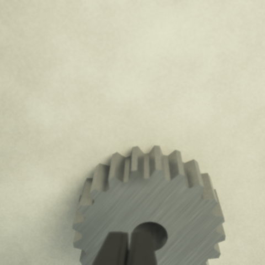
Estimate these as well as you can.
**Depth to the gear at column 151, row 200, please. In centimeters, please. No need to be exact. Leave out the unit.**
15

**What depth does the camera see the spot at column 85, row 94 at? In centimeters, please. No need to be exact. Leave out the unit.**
15

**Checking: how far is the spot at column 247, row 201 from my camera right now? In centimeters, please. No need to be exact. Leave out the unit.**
17

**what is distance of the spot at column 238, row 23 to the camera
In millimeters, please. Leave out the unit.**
143

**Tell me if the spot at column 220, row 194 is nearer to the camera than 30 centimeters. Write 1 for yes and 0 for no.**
1

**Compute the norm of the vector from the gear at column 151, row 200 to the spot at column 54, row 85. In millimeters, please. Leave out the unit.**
52

